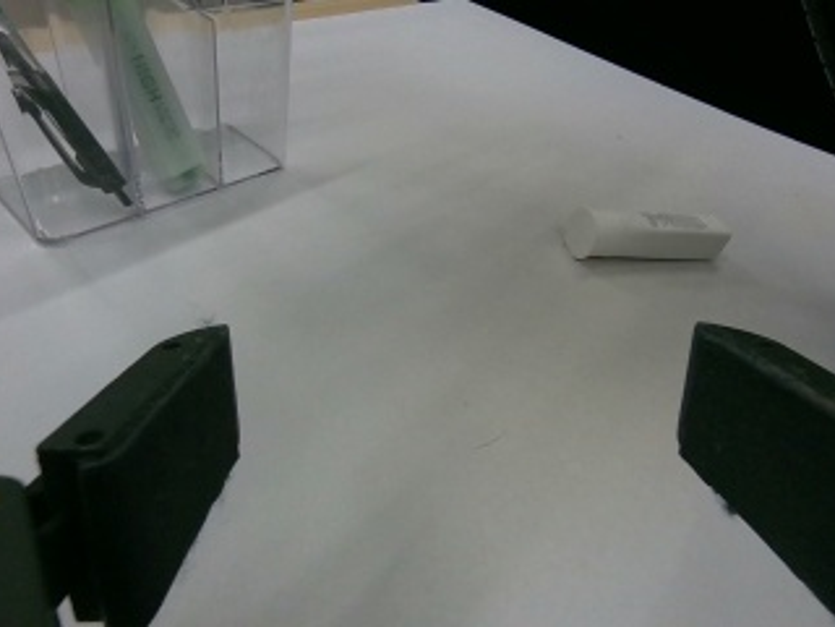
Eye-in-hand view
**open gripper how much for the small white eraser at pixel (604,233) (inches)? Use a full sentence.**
The estimated width of the small white eraser at pixel (604,233) is 0.9 in.

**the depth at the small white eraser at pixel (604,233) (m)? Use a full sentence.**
The range from the camera to the small white eraser at pixel (604,233) is 0.283 m.

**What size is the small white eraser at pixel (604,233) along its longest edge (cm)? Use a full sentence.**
A ruler laid along the small white eraser at pixel (604,233) would read about 9.2 cm.

